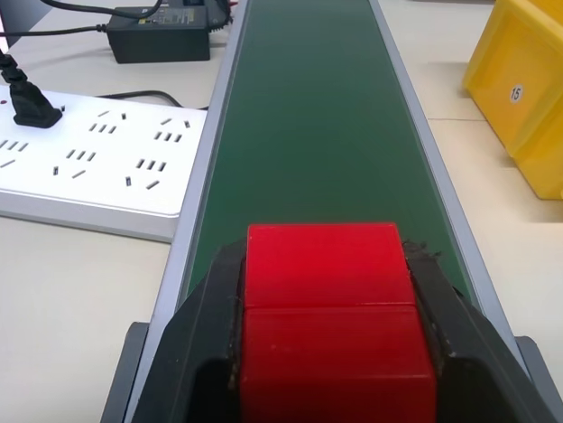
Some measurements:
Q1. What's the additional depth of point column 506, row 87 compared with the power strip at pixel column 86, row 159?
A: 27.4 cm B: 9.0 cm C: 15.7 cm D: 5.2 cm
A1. D

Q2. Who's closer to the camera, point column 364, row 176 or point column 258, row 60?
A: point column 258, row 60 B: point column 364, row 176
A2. B

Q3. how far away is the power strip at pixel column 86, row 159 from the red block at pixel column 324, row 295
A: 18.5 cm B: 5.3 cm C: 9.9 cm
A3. A

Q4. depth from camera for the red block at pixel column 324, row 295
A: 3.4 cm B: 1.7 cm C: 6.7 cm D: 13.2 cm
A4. C

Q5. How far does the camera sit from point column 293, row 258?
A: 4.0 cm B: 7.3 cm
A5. B

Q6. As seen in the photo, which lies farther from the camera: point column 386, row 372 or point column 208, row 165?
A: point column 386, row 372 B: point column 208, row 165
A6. B

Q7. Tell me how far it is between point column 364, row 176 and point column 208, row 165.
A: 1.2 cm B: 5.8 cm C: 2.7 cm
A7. B

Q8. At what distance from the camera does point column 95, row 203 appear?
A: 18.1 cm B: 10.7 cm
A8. A

